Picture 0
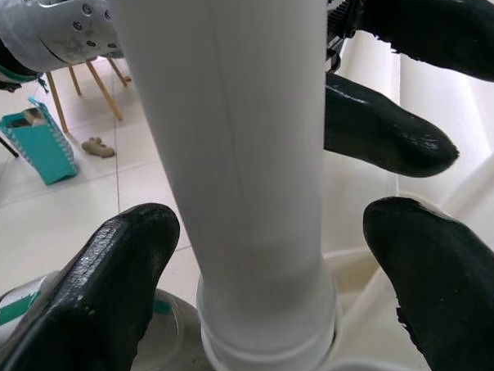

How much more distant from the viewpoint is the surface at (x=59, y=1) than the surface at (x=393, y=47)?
2.5 cm
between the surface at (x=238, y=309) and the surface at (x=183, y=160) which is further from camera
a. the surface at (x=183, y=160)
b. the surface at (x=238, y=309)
b
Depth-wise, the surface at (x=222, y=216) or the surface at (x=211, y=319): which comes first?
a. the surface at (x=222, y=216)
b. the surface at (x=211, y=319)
a
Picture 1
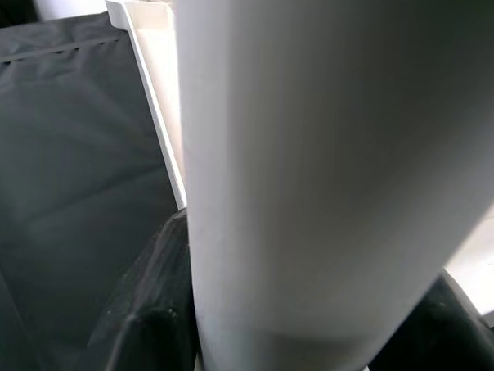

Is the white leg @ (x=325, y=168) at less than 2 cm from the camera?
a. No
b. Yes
a
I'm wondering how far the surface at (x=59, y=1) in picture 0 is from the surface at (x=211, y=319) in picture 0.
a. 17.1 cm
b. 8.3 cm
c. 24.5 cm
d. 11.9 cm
a
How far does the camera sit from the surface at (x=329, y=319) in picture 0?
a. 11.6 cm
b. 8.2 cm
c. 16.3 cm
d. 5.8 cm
a
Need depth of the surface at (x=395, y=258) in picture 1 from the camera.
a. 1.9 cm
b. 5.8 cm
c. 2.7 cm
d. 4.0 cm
b
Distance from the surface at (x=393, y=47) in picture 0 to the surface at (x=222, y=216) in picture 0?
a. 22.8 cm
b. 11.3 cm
b
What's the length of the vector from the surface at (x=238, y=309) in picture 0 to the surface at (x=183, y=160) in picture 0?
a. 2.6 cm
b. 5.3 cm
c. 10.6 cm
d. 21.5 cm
b
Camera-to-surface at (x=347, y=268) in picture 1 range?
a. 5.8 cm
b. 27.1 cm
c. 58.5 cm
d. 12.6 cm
a
